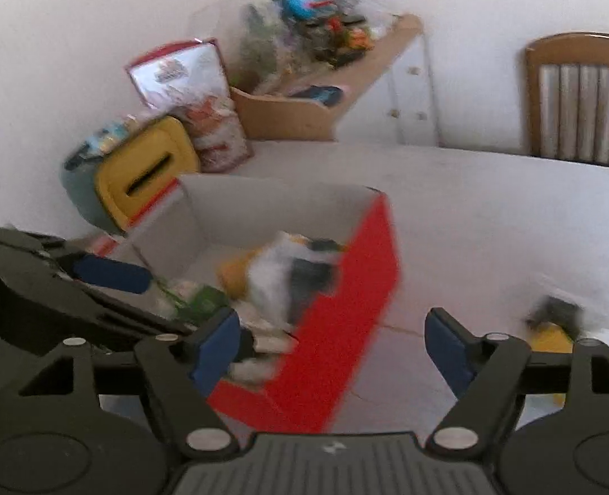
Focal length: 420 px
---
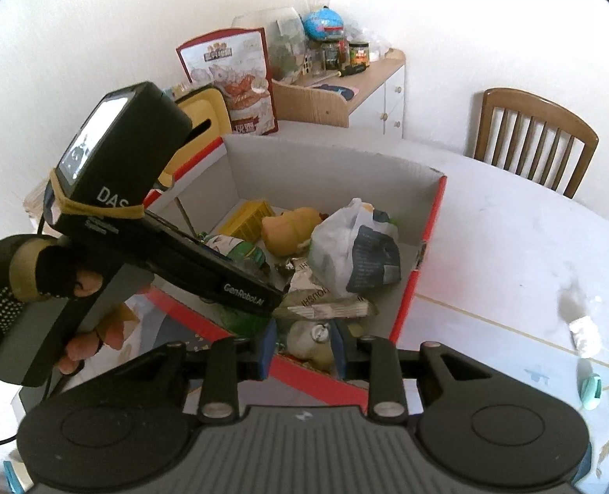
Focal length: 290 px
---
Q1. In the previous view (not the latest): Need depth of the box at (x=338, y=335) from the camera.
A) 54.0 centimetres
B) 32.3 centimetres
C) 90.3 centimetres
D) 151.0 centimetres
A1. B

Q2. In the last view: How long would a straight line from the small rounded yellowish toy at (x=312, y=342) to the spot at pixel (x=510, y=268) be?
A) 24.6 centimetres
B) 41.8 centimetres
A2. A

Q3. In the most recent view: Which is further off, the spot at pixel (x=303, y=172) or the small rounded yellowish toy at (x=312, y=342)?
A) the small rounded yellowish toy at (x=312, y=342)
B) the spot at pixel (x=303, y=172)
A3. B

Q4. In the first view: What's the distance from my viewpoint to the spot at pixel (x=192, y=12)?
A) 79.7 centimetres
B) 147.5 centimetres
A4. A

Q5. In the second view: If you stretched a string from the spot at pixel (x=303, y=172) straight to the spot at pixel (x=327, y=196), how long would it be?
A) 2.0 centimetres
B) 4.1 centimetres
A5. B

